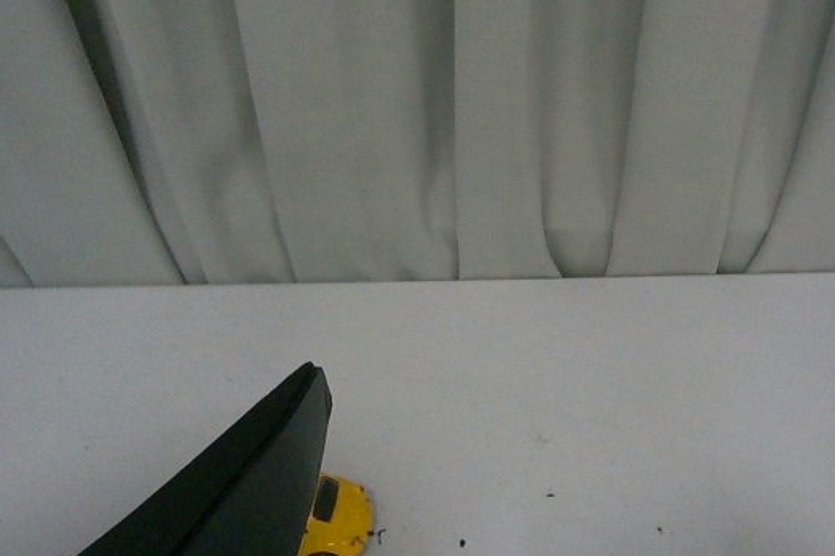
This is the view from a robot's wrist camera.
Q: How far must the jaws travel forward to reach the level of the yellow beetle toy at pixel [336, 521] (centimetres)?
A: 12.9 cm
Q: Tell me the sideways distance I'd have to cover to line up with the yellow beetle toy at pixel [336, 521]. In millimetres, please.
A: left: 95 mm
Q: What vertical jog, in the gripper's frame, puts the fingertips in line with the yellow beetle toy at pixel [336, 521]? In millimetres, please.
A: down: 226 mm
